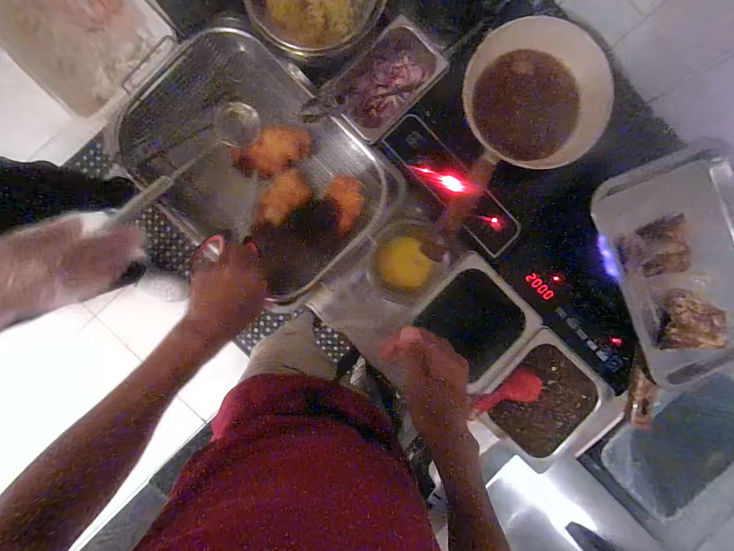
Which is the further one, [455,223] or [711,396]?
[711,396]

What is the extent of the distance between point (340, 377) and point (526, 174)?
40.3 centimetres

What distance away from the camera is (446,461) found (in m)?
0.46

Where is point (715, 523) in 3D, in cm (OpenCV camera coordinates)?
(76.7, 54.6, 73.6)

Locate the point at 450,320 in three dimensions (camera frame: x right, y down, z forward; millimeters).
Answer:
(129, 69, 515)

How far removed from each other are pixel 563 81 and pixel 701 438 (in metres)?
0.86

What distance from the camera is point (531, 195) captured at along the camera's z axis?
0.49 m

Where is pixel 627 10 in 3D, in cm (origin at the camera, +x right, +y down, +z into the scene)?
(35.0, -35.5, 44.9)

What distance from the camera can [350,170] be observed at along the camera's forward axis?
54.2 centimetres

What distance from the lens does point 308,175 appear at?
53.9 cm

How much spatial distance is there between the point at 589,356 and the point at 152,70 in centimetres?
77.3

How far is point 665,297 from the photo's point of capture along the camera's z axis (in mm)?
453

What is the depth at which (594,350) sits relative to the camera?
50.5 centimetres

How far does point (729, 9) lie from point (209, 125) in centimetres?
65.8

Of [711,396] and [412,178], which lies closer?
[412,178]

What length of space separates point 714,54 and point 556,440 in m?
0.56

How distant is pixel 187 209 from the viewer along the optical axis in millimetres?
506

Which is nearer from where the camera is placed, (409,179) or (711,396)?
(409,179)

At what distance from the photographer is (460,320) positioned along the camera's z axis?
0.52 m

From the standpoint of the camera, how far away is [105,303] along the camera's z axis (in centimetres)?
131.7

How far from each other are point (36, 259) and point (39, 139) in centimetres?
175.2
